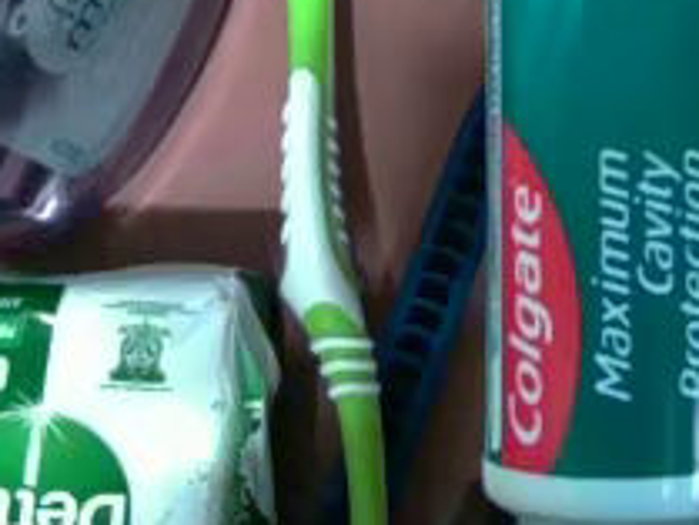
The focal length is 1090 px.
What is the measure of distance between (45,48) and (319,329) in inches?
2.43

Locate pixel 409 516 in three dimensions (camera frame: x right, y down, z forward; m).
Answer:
(0.010, 0.040, 0.180)

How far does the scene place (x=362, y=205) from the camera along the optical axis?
0.611ft

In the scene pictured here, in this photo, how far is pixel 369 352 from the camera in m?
0.18

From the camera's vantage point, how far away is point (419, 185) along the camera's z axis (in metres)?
0.18

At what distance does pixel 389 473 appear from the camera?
0.18 metres

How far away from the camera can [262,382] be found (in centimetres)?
16.2

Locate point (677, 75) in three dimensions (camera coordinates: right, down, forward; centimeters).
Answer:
(2.3, -1.3, 7.3)

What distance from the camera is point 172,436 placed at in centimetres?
15.6

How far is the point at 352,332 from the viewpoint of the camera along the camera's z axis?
0.18 m

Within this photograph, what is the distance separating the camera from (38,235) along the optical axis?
0.18 meters

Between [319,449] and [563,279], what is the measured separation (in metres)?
0.11

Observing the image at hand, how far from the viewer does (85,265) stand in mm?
191

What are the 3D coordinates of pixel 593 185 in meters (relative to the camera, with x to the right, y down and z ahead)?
(0.017, -0.005, 0.075)
